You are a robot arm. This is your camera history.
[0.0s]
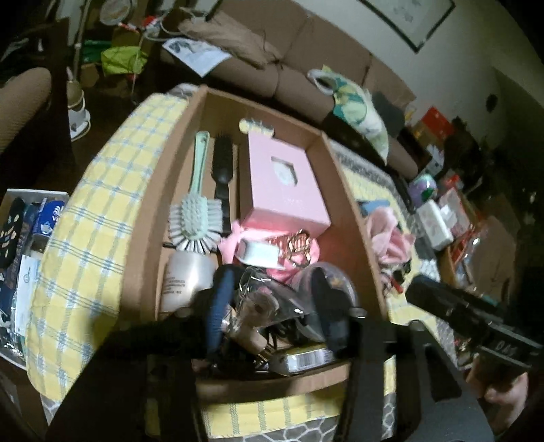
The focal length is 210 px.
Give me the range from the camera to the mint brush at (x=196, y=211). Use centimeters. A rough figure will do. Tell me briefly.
I'd estimate 20cm.

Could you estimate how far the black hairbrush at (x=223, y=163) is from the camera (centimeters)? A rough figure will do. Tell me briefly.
30cm, roughly.

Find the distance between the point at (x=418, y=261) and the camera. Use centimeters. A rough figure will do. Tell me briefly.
Somewhere near 47cm.

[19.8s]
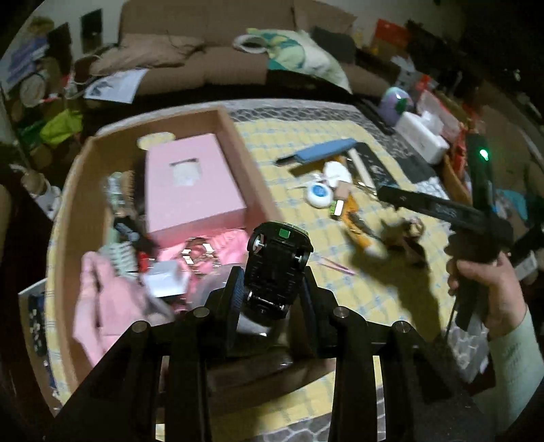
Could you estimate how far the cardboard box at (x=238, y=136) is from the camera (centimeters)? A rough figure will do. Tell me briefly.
Depth: 24cm.

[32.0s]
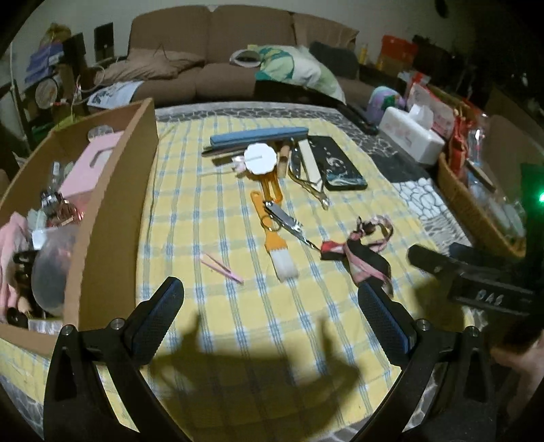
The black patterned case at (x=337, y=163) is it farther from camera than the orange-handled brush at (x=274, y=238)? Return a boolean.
True

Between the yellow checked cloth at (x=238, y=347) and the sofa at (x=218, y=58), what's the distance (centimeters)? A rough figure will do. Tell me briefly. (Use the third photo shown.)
Approximately 152cm.

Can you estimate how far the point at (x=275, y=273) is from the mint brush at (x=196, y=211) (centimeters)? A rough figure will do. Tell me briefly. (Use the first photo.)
Just about 10cm.

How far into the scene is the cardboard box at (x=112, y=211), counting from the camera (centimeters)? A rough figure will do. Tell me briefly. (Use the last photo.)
Depth: 13cm.

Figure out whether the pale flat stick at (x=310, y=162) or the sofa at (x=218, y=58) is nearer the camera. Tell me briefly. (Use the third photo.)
the pale flat stick

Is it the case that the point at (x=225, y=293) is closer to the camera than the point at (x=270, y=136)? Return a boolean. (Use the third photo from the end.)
True

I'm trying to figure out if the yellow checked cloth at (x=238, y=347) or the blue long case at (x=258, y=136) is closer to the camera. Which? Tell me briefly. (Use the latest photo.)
Going with the yellow checked cloth.

